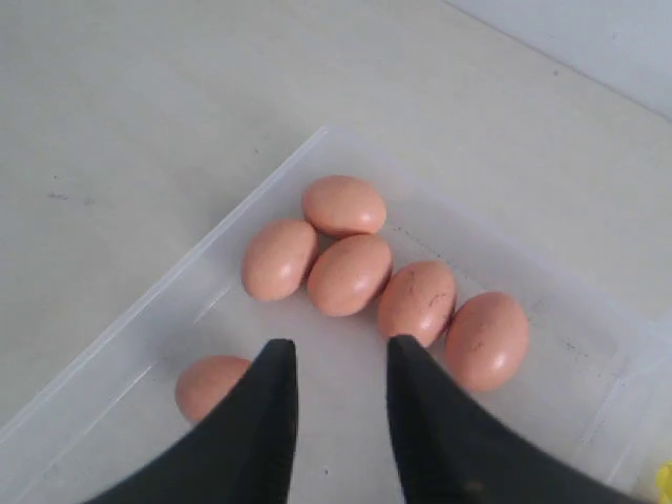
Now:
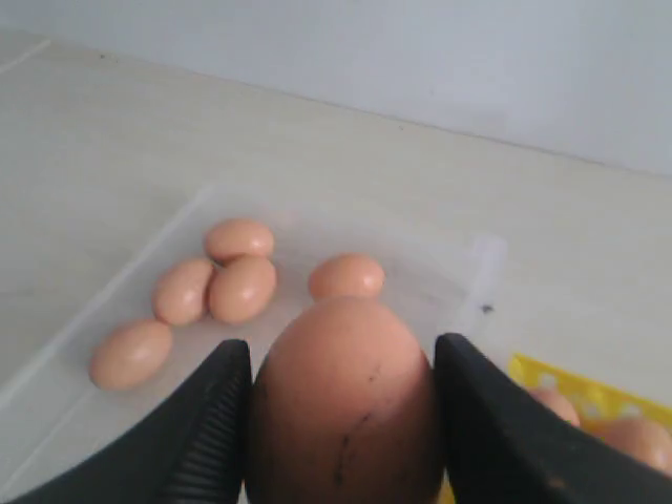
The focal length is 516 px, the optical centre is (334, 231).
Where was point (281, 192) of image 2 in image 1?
[399, 136]
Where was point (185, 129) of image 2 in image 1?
[288, 17]
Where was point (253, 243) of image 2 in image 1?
[363, 216]
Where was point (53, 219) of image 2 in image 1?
[127, 111]
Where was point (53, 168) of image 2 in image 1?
[128, 38]
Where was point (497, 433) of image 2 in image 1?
on the gripper
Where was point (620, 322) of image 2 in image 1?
out of view
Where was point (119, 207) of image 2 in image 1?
[203, 111]
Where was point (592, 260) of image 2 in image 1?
out of view
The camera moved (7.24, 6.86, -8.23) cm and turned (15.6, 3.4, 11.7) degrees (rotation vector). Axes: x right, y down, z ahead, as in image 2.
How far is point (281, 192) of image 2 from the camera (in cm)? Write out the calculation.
Same point in image 1: (399, 136)
Lens distortion: small
With the camera's turn undone = (399, 136) rotated by (-15.6, -3.4, -11.7) degrees = (361, 269)
Shift in x = 361 - 281 = 80 px
Pixels from centre = 361 - 334 = 27 px
Depth = (focal length * move right - pixels from centre * move ahead) / shift = (516 * 7.24 - 27 * (-8.23)) / 80 = (3735.84 - (-222.21)) / 80 = 3958.05 / 80 = 49.5 cm
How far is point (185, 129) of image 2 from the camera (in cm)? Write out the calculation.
Same point in image 1: (288, 17)
Lens distortion: small
With the camera's turn undone = (288, 17) rotated by (-15.6, -3.4, -11.7) degrees = (235, 182)
Shift in y = 182 - 129 = 53 px
Pixels from centre = 182 - 231 = -49 px
Depth = (focal length * move down - pixels from centre * move ahead) / shift = (516 * 6.86 - (-49) * (-8.23)) / 53 = (3539.76 - 403.27) / 53 = 3136.49 / 53 = 59.2 cm
